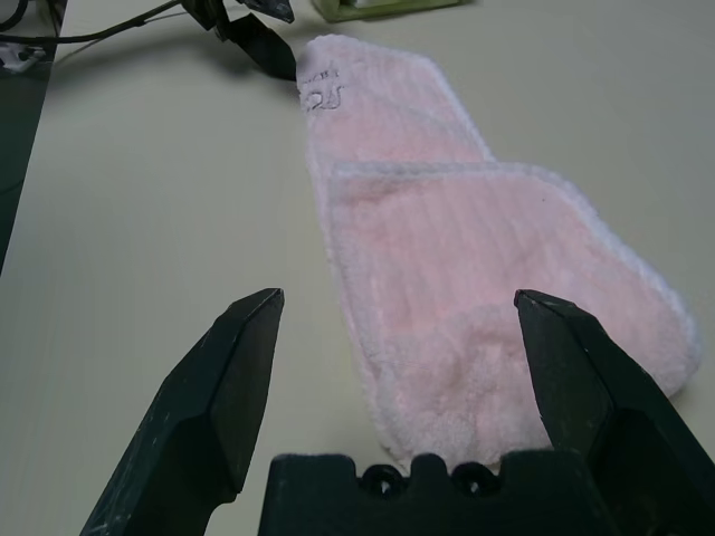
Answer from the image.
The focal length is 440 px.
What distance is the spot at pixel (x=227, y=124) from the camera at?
33.0 centimetres
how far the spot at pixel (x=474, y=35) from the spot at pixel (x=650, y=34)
18.9 centimetres
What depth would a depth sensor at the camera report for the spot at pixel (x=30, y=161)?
29.8 centimetres
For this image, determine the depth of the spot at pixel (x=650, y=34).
45.5 centimetres
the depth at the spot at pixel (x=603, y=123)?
33.8 centimetres
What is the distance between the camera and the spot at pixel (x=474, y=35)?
44.1 centimetres
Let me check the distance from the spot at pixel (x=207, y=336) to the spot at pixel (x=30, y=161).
29.2 centimetres
